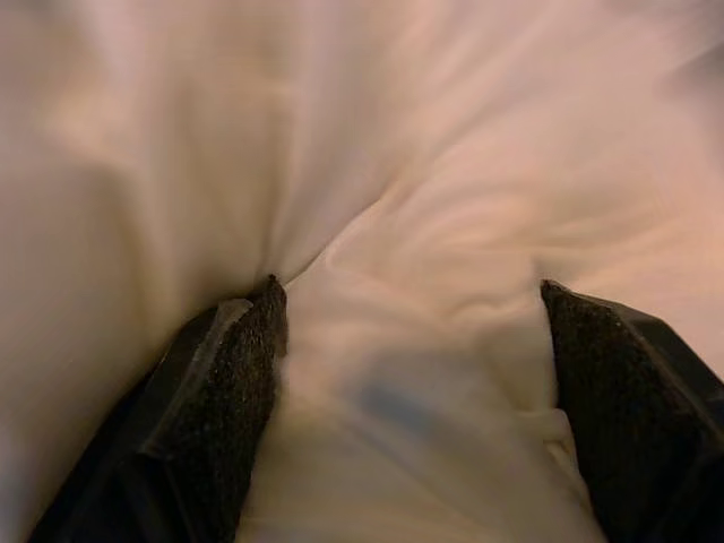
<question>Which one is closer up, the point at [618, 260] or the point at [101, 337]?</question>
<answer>The point at [101, 337].</answer>
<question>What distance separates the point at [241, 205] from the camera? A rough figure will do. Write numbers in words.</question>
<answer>Four inches.</answer>
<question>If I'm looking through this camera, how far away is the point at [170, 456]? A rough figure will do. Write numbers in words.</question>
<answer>Two inches.</answer>
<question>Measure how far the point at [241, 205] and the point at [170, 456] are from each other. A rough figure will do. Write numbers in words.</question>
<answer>Two inches.</answer>
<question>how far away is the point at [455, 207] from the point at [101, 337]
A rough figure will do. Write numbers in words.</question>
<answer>Three inches.</answer>
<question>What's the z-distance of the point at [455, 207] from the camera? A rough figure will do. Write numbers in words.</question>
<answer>Four inches.</answer>
